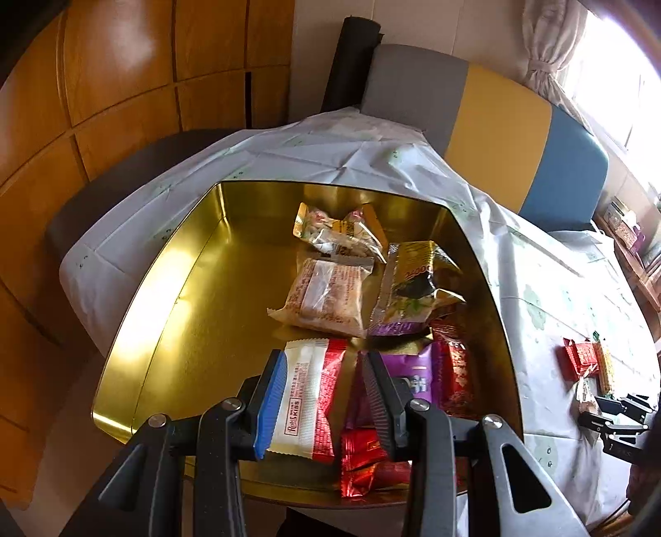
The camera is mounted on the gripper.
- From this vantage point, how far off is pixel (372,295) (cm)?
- 22.8cm
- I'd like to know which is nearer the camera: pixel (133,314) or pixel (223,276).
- pixel (133,314)
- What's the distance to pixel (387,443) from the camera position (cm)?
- 6.8cm
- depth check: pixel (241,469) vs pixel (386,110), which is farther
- pixel (386,110)
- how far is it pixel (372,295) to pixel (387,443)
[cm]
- 16.7cm
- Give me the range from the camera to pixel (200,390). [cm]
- 16.1cm
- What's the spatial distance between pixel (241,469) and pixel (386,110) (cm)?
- 108.7cm
